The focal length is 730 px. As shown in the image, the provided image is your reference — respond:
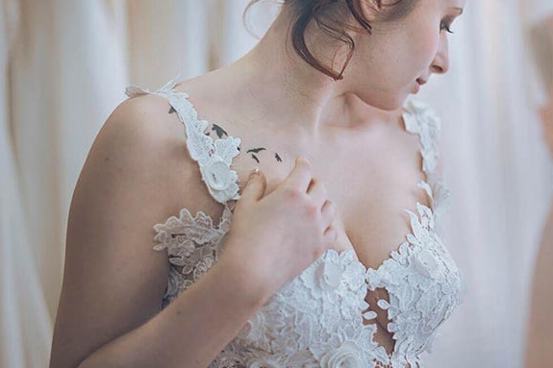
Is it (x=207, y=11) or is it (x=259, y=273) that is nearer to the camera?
(x=259, y=273)

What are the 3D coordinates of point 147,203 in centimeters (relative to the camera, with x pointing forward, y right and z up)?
(64, -11, -2)

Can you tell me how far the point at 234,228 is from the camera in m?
0.60

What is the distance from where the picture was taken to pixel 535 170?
5.30 feet

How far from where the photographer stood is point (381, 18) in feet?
2.25

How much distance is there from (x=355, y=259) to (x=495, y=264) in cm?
96

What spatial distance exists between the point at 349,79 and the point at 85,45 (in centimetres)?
40

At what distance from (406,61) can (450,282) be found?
0.23m

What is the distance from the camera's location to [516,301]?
5.15ft

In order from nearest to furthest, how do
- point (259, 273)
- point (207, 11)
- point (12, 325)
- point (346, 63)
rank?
point (259, 273), point (346, 63), point (12, 325), point (207, 11)

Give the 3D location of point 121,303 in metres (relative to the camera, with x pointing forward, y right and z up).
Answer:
(0.64, -0.13, -0.10)

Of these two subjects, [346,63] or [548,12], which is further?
[548,12]

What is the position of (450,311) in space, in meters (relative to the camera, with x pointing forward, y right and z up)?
(0.78, 0.19, -0.14)

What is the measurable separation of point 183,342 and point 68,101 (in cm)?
45

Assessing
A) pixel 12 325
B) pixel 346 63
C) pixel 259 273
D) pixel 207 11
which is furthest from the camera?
pixel 207 11

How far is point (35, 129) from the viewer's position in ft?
3.04

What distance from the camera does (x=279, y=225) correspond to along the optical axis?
59cm

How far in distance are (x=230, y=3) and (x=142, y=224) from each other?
548 millimetres

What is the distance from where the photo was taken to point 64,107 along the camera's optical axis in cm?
94

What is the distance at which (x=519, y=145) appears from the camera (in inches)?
62.9

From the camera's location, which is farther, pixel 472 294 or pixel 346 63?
pixel 472 294

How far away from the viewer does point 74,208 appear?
65 cm

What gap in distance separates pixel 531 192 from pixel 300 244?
3.82 ft
